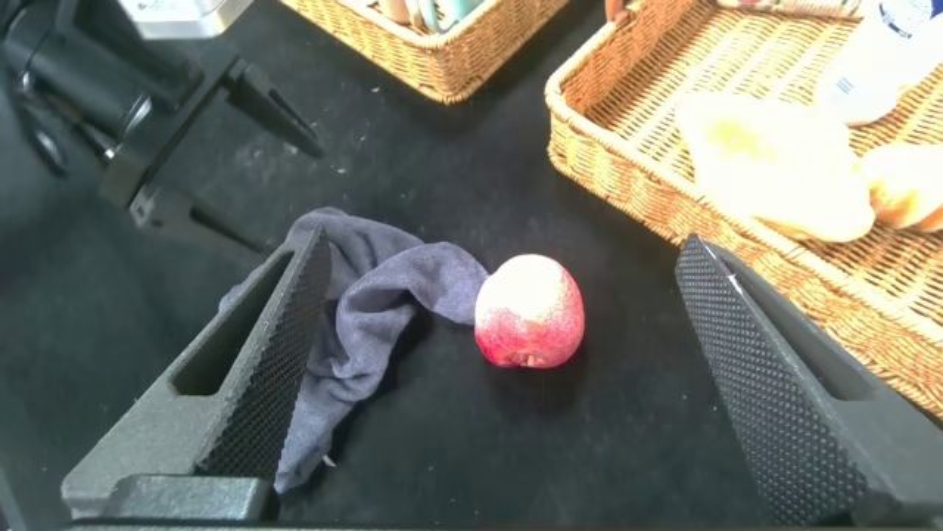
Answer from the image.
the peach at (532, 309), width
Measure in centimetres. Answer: 6.6 cm
